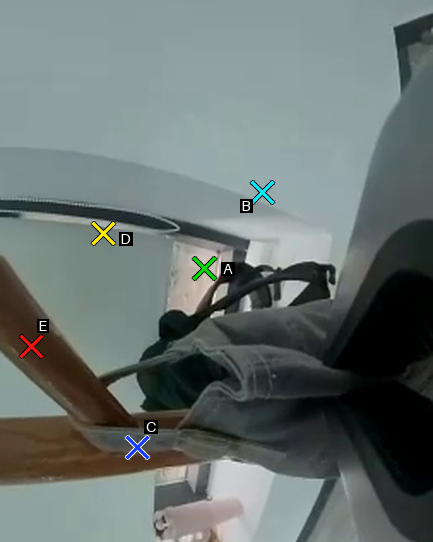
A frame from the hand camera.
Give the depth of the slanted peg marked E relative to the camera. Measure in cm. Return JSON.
{"answer_cm": 6.8}
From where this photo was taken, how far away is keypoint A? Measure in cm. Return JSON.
{"answer_cm": 80.5}
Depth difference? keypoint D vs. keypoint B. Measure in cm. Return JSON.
{"answer_cm": 12.6}
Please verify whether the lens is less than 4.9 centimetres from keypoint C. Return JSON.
{"answer": false}
